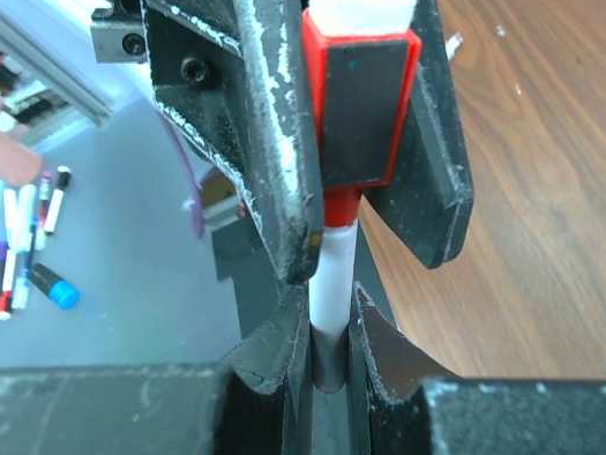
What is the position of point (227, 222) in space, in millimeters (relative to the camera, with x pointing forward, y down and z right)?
(518, -6, -83)

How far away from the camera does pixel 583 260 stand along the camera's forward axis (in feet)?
1.117

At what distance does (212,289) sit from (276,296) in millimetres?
80

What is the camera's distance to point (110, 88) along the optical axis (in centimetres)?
73.1

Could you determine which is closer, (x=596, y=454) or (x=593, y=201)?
(x=596, y=454)

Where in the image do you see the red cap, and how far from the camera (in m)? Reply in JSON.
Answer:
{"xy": [360, 101], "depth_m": 0.065}

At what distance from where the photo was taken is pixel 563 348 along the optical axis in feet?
1.052

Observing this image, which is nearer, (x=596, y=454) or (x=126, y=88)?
(x=596, y=454)

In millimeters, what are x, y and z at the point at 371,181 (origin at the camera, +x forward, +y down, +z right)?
(76, -8, 12)

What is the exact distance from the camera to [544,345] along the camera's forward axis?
32.7 cm

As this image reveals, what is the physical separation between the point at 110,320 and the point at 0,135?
0.368 m

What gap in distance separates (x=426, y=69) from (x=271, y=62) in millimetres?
23

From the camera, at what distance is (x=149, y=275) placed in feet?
1.756

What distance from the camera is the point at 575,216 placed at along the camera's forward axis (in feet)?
1.174

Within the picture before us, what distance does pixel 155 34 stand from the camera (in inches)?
4.20

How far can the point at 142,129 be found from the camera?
2.221 feet

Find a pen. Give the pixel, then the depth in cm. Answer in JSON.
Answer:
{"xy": [328, 280], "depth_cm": 9.5}

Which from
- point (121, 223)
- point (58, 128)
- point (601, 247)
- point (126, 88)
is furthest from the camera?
point (58, 128)

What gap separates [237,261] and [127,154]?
0.951 ft
